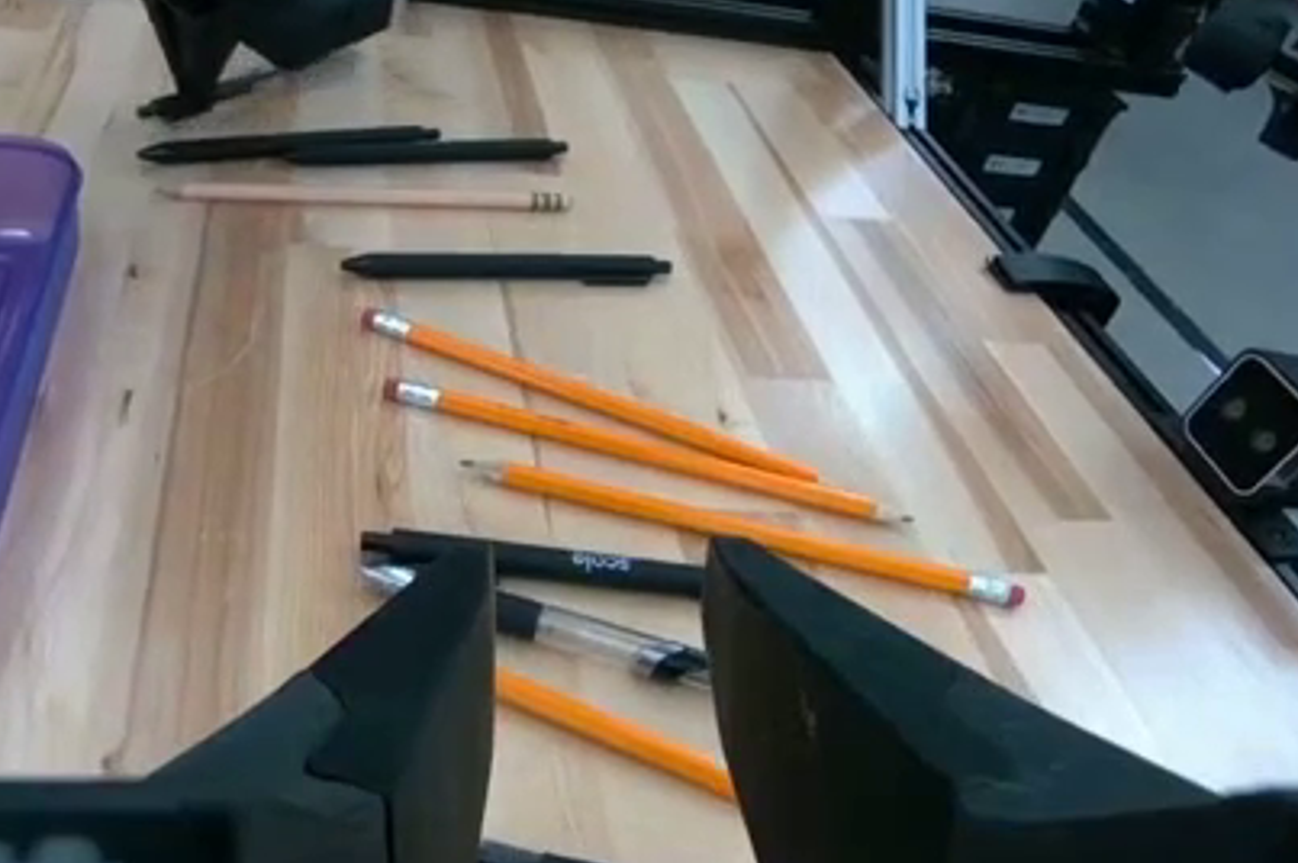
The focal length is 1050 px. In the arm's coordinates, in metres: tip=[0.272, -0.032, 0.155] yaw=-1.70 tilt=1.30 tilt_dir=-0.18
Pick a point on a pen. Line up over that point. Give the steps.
Pen: pixel (591, 568)
Spot straight below the gripper: below the image
Offset right in the image ≈ 0.036 m
Offset up in the image ≈ 0.150 m
Image right, in the arm's axes = (cos(yaw), sin(yaw)) = (cos(-1.70), sin(-1.70)) = (-0.129, -0.992)
Image up, in the arm's axes = (-sin(yaw), cos(yaw)) = (0.992, -0.129)
Move = offset right × image right + offset up × image up = 0.036 × (-0.129, -0.992) + 0.150 × (0.992, -0.129) = (0.144, -0.055) m
Target = tip + move = (0.272, -0.032) + (0.144, -0.055) = (0.416, -0.087) m
Distance to move = √(0.144² + (-0.055)²) = 0.154 m
Already lined up (within 0.02 m)? 0.154 ≥ 0.02, so no
